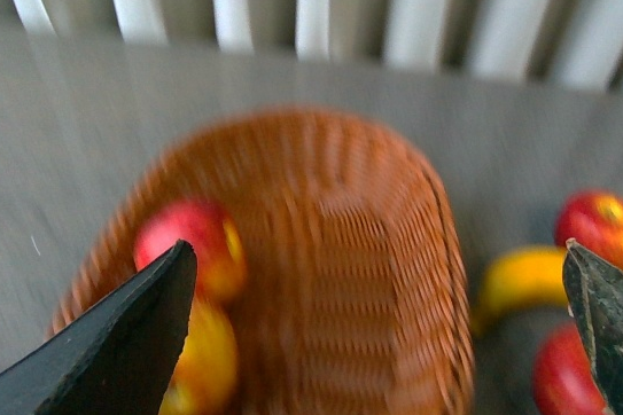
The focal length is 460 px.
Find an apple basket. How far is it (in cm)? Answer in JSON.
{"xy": [350, 315], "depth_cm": 29.6}
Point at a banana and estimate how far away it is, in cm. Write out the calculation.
Position in the image: (523, 280)
Edge pixels: (506, 254), (524, 307)
Apparent size = √((524 - 506)² + (307 - 254)²) = 56 px
Physical size ≈ 3.8 cm
Distance from the camera = focal length · physical size / apparent size = 460 · 3.8 / 56 = 31.2 cm
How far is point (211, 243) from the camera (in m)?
0.268
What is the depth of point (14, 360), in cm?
27.6
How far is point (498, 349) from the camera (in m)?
0.307
